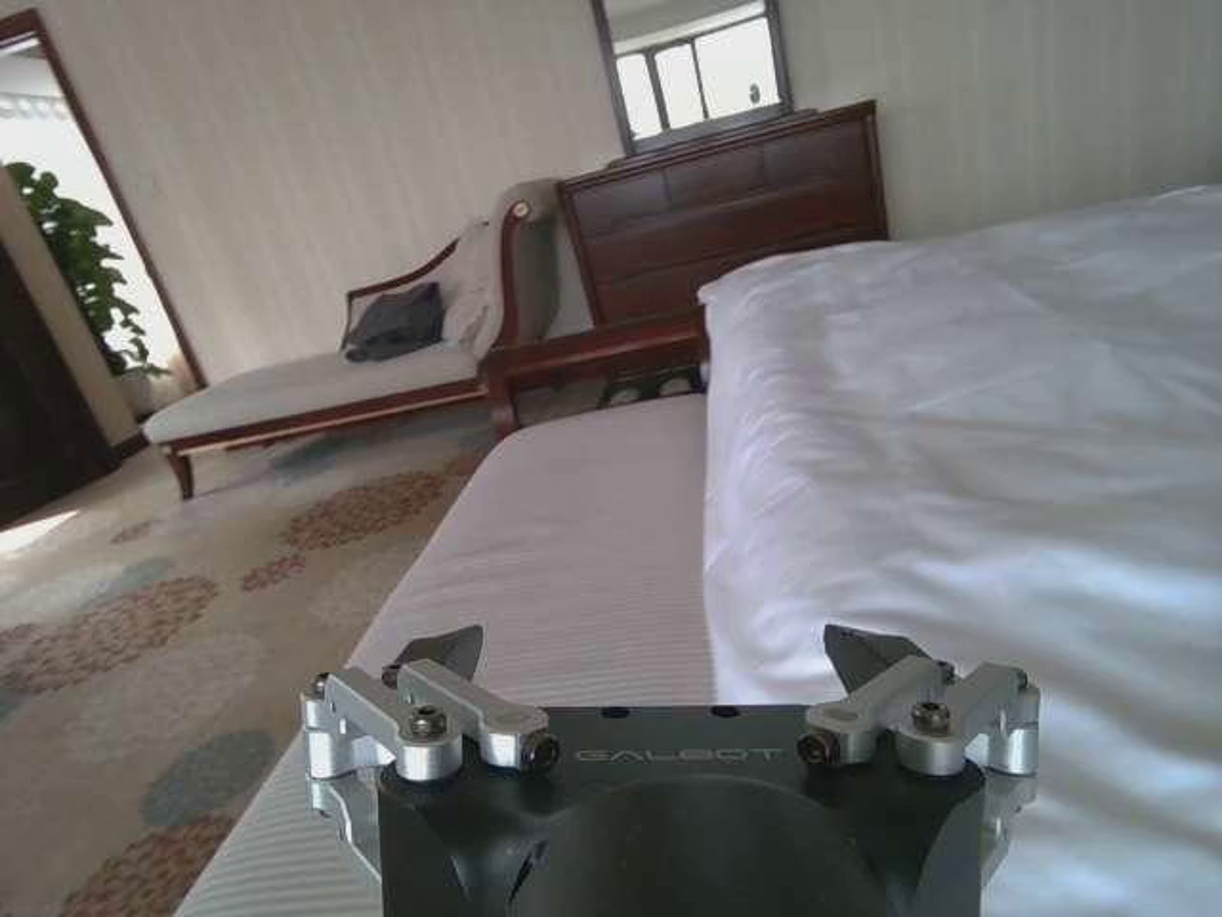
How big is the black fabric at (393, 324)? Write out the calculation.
Actual span ~ 40.8 cm
Edge pixels: (348, 337), (442, 311)
Span in pixels = sqrt((442 - 348)**2 + (337 - 311)**2) = 98 px
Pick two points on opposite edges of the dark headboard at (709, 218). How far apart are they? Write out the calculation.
Actual span ~ 113.3 cm
Edge pixels: (577, 254), (879, 173)
Span in pixels = sqrt((879 - 577)**2 + (254 - 173)**2) = 313 px
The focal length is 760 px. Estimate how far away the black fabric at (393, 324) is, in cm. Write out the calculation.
Depth = focal length * actual span / span in pixels = 760 * 40.8 / 98 = 316.4 cm
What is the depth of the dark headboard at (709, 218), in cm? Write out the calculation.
Depth = focal length * actual span / span in pixels = 760 * 113.3 / 313 = 275.1 cm
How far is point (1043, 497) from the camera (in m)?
0.456
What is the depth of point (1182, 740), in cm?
28.6
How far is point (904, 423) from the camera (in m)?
0.638
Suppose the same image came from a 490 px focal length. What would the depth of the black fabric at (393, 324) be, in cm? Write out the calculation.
Depth = focal length * actual span / span in pixels = 490 * 40.8 / 98 = 204.0 cm
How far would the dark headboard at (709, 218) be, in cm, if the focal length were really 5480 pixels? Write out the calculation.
Depth = focal length * actual span / span in pixels = 5480 * 113.3 / 313 = 1983.7 cm
